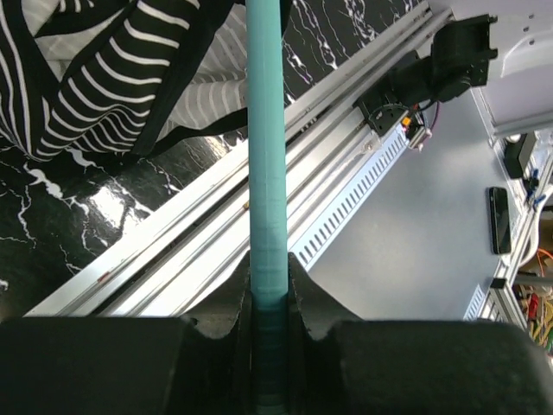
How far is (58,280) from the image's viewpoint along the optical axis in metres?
0.267

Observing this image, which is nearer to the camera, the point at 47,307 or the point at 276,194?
the point at 276,194

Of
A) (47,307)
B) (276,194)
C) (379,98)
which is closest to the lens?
(276,194)

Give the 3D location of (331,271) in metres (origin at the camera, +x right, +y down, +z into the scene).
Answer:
(0.070, 0.079, 0.440)

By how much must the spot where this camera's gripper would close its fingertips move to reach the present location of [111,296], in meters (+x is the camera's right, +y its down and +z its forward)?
(-0.143, 0.056, 0.141)

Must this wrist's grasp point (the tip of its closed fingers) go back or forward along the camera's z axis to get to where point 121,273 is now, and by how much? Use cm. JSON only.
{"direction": "forward", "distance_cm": 14.7}

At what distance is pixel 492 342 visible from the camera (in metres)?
0.033

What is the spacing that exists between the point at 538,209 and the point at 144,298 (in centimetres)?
103.8

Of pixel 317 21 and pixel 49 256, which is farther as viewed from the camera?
pixel 317 21

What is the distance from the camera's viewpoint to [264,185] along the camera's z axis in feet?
0.330

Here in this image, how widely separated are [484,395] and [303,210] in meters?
0.392

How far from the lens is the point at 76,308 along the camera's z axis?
0.898 ft

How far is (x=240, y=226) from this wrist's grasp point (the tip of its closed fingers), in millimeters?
223

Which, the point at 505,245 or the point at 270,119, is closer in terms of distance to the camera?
the point at 270,119

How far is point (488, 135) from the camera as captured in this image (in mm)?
757

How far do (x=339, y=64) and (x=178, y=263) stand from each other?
1.172 ft

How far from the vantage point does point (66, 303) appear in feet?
0.882

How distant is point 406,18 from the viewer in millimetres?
600

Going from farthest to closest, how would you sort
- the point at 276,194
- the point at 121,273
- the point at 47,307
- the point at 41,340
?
1. the point at 121,273
2. the point at 47,307
3. the point at 276,194
4. the point at 41,340

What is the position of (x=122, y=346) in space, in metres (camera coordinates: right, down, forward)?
(-0.015, 0.013, 0.032)

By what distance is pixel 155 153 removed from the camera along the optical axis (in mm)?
317

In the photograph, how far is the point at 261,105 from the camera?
0.102 m

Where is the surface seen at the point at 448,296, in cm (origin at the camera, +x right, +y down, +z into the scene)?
(30.9, 15.6, 60.3)

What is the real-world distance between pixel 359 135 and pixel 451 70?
0.467ft

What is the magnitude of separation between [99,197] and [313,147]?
0.261 m

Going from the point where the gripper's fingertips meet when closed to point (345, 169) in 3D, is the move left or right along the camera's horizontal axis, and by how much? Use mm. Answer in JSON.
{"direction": "right", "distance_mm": 96}
